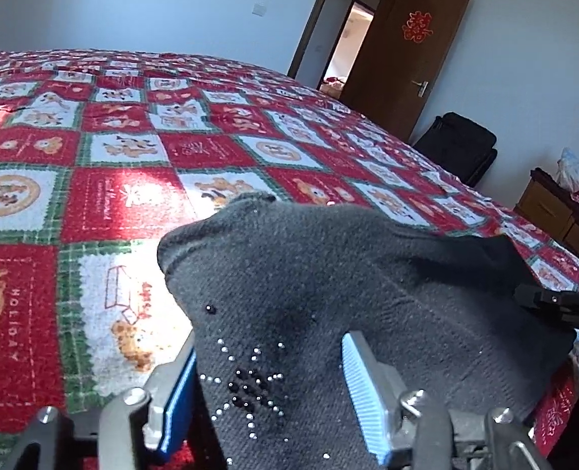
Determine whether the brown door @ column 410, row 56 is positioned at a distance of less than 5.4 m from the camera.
yep
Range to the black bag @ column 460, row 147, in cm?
Close to 199.7 cm.
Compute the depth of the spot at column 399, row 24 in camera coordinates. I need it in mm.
Looks like 2279 mm.
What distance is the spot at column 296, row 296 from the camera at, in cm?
Somewhere near 12.4 cm.
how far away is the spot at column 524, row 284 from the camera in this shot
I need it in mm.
I'd say 202 mm.
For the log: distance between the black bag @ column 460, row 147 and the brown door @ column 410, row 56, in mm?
approx 975 mm
